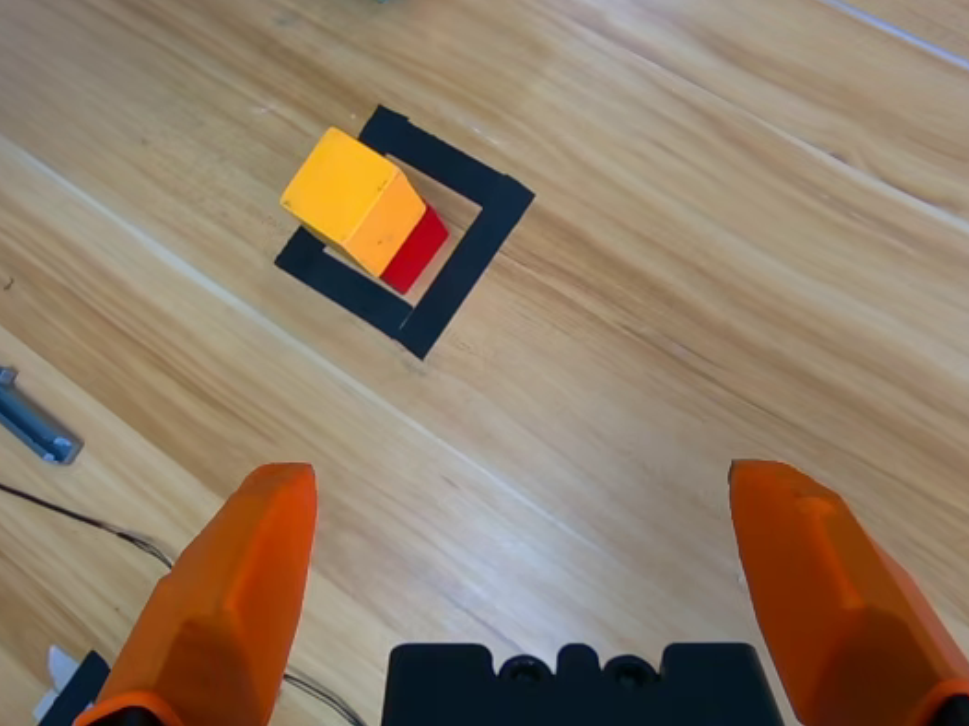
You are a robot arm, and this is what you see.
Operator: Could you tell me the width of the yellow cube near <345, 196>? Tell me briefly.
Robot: The real-world width of the yellow cube near <345, 196> is close to 5 cm.
